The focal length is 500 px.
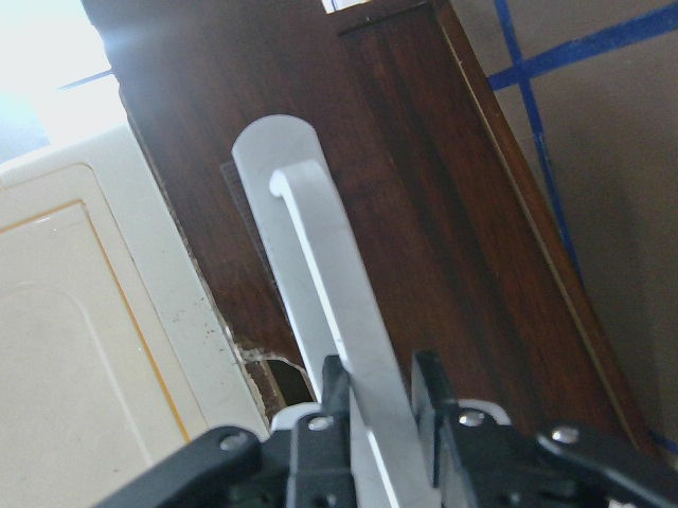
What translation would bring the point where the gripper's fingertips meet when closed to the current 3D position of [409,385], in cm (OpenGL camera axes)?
(1.0, -0.7, -1.1)

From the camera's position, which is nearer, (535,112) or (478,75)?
(535,112)

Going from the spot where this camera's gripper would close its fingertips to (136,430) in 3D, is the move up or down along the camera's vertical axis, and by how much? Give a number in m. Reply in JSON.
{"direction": "down", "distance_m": 0.055}

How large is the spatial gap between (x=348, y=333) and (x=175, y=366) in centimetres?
16.2

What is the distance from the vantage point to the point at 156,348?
264mm

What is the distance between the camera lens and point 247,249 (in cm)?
17.0

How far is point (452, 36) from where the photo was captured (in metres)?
0.303

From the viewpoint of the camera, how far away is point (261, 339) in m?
0.169

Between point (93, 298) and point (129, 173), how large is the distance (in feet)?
0.229

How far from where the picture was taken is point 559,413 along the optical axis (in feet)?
0.970

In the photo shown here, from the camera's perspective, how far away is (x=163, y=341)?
265 mm

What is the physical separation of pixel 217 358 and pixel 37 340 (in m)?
0.092

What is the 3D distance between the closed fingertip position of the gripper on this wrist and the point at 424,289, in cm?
3.7

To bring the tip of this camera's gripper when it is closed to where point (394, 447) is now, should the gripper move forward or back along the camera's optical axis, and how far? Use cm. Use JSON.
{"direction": "back", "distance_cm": 2.0}

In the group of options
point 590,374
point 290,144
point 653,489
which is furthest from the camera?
point 590,374

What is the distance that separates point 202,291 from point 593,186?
0.217 meters

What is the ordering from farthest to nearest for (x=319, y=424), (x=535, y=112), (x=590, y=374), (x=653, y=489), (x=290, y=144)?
1. (x=590, y=374)
2. (x=535, y=112)
3. (x=290, y=144)
4. (x=319, y=424)
5. (x=653, y=489)

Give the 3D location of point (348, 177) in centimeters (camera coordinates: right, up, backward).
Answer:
(0.0, 2.7, -17.7)

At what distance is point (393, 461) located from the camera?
0.138 m

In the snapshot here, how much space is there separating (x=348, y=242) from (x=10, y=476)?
23.4cm

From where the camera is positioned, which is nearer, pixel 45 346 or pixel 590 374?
pixel 45 346

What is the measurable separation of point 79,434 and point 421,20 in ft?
0.990

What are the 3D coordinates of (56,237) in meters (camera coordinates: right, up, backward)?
(-0.153, 0.008, -0.261)

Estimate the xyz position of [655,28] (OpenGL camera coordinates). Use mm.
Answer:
(121, 88, -194)

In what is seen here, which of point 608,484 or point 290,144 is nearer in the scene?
point 608,484

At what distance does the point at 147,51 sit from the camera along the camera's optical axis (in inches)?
6.59

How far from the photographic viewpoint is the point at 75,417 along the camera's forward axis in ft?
0.839
